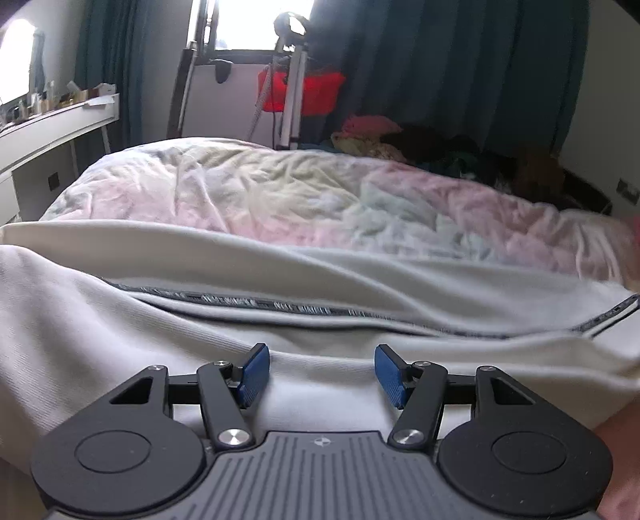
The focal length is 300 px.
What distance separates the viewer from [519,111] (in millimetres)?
1218

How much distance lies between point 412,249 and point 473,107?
144.1 centimetres

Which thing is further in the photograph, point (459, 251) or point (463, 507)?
point (459, 251)

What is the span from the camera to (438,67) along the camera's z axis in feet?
3.812

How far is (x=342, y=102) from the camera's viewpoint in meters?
1.304

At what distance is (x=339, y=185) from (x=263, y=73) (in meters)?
0.976

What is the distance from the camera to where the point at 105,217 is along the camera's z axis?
288mm

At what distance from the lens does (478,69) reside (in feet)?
3.691

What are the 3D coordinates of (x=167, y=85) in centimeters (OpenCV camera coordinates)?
(-83.6, -108.1, 120.7)

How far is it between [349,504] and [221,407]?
0.148 feet

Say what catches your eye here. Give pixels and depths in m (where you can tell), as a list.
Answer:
- tripod [294,88]: 0.918 m
- crumpled pastel duvet [240,192]: 0.412 m
- white desk [52,124]
- red bag [316,92]: 1.010 m
- white zip-up garment [160,332]

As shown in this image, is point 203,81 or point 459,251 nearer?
point 459,251

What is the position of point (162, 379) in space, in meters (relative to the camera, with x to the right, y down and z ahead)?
(-0.052, 0.031, 0.084)

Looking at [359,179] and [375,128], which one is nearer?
[359,179]

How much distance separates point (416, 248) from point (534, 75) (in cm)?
172.5

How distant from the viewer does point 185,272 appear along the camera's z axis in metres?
0.220

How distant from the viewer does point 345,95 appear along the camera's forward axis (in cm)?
128.2

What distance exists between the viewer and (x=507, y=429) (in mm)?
58
